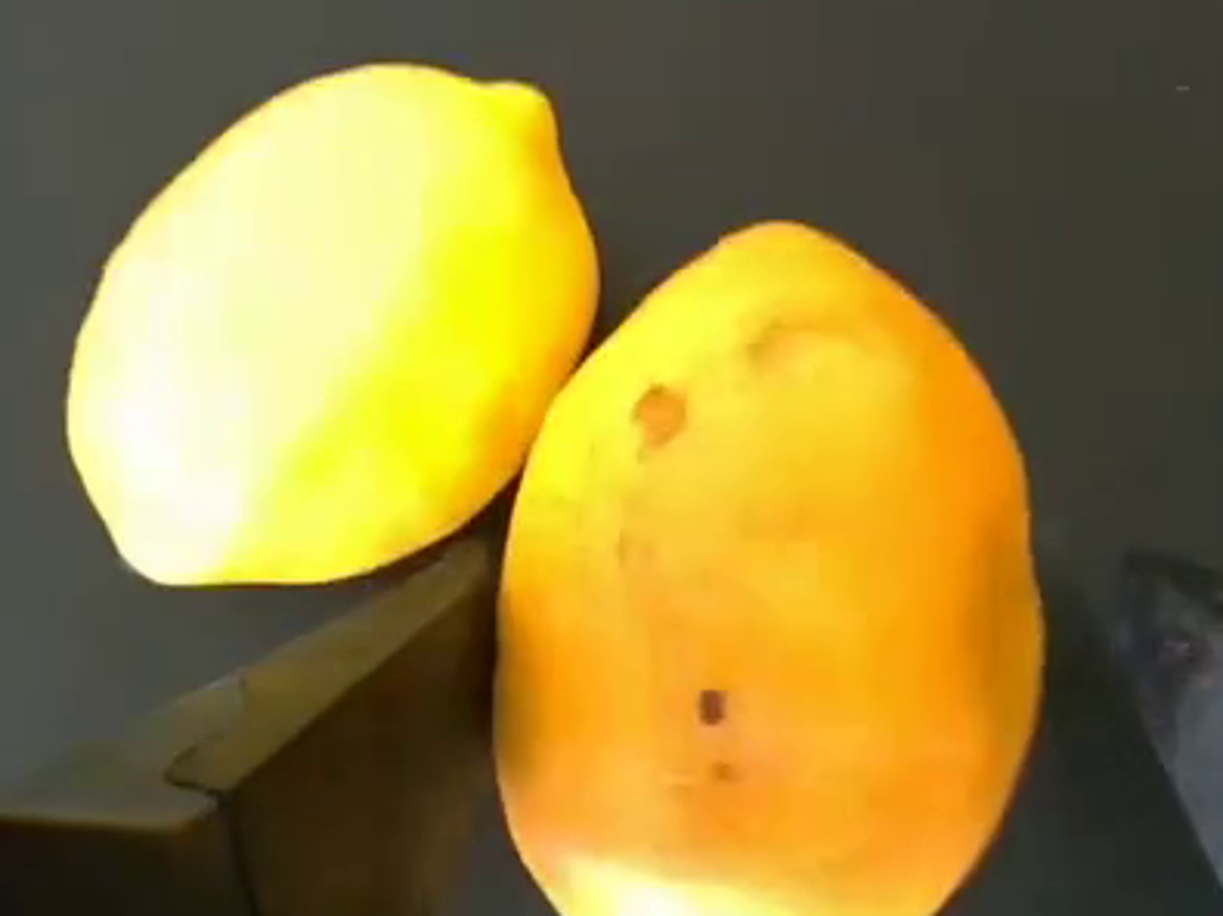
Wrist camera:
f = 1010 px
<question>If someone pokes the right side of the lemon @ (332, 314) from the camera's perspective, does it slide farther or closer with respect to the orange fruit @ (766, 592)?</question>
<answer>farther</answer>
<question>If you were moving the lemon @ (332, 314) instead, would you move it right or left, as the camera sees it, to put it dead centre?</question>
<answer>right</answer>
